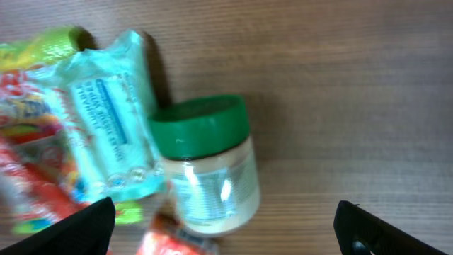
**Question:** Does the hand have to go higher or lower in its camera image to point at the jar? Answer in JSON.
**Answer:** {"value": "up"}

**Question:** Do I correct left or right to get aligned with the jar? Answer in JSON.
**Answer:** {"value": "left"}

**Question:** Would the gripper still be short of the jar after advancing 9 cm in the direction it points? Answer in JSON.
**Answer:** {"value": false}

